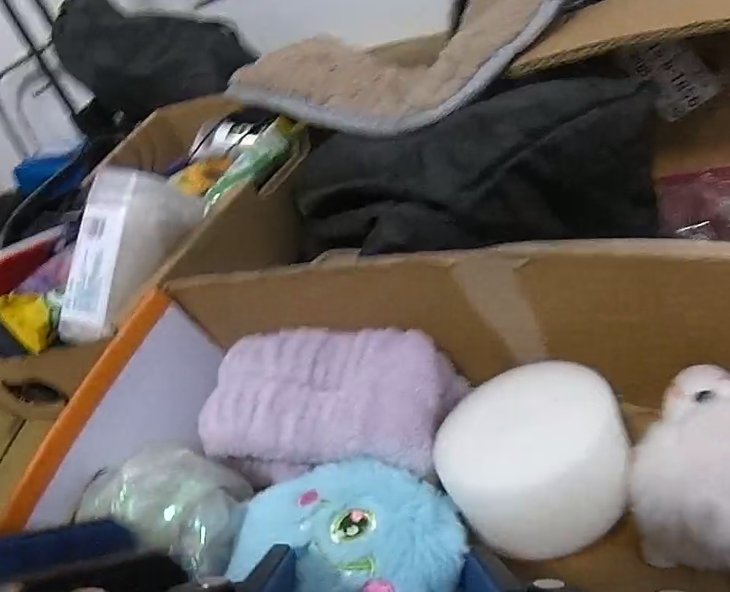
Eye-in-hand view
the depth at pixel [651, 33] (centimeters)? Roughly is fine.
22

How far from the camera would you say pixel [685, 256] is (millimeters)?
149

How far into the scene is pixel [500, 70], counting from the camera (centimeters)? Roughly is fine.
26

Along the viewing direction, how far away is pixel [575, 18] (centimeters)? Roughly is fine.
28

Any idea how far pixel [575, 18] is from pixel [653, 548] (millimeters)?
276

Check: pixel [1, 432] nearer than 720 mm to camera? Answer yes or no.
yes

